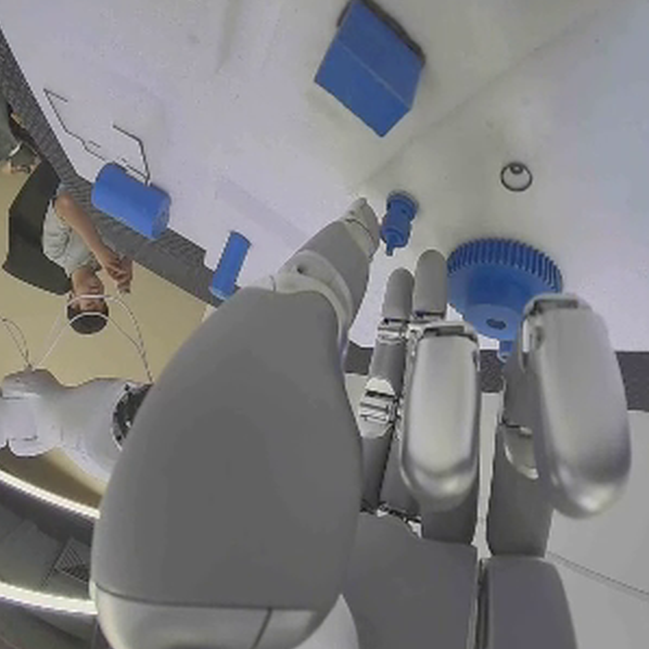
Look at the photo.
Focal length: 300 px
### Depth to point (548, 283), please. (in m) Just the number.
0.101

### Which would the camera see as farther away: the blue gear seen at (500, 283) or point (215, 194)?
point (215, 194)

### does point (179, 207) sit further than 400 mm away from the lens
no

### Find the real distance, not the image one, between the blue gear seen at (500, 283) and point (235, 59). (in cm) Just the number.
12.4

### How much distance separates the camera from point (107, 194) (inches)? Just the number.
7.2

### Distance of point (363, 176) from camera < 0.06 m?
no

